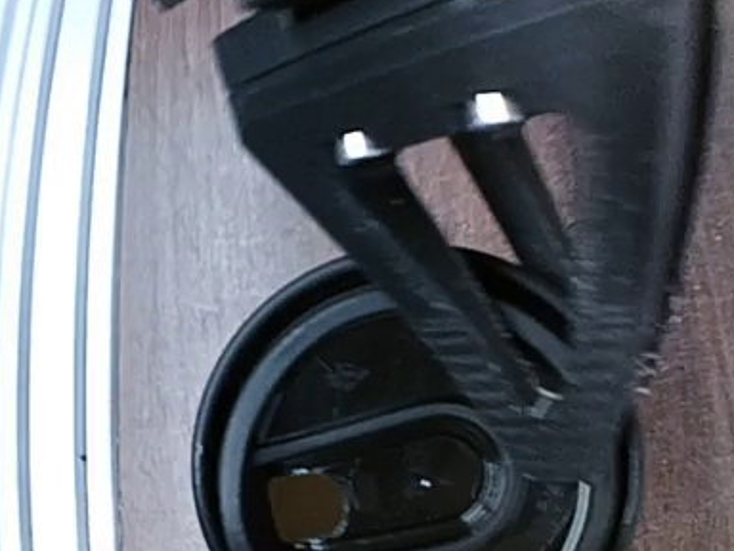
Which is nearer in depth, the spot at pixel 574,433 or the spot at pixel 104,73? Closer: the spot at pixel 574,433
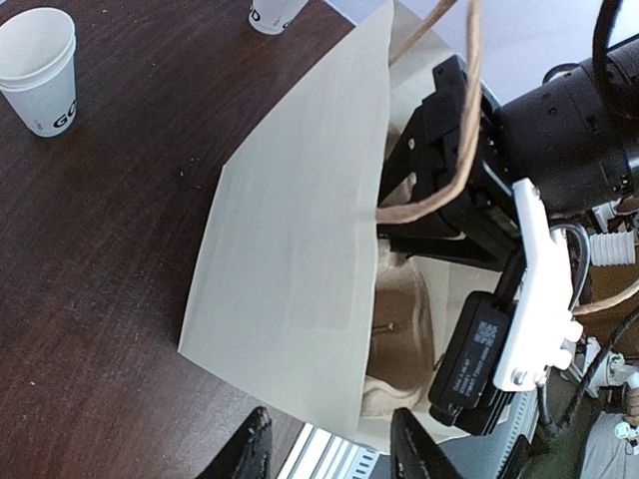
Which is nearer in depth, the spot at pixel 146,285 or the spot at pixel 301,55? Closer: the spot at pixel 146,285
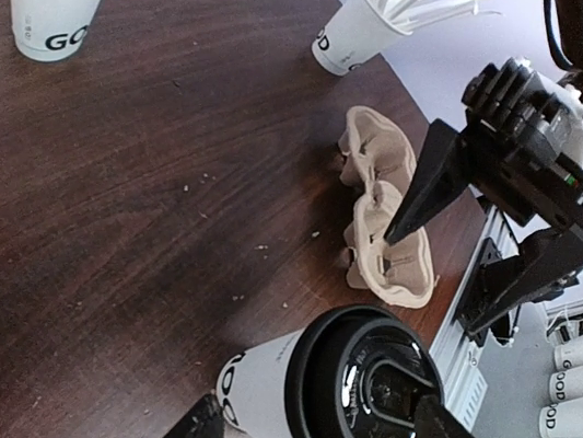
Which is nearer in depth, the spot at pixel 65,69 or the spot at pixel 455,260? Closer: the spot at pixel 65,69
